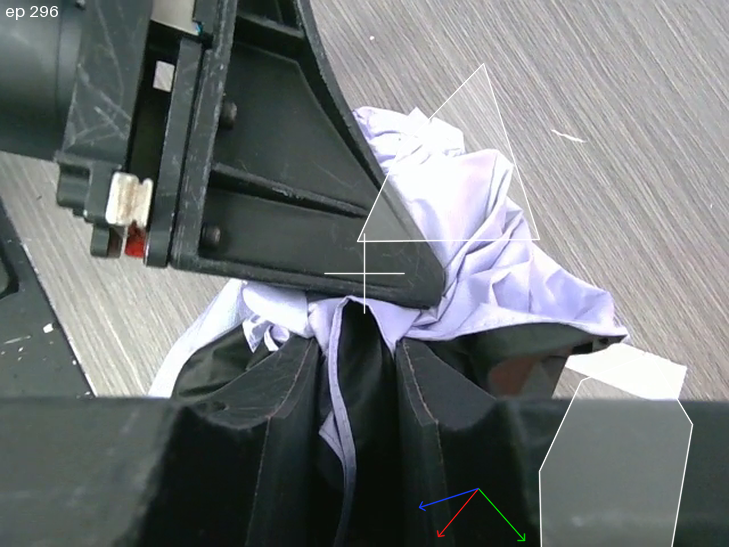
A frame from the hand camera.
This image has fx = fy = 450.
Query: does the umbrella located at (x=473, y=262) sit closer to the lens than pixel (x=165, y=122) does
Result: no
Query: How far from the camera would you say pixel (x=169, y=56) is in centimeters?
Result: 9.8 cm
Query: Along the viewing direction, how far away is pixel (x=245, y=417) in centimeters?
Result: 6.8 cm
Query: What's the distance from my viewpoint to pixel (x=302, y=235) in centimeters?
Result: 11.7 cm
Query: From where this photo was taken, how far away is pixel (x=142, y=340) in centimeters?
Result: 29.8 cm
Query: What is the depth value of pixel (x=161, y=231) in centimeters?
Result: 9.0 cm
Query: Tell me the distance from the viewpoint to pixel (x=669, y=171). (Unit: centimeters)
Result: 31.6 cm
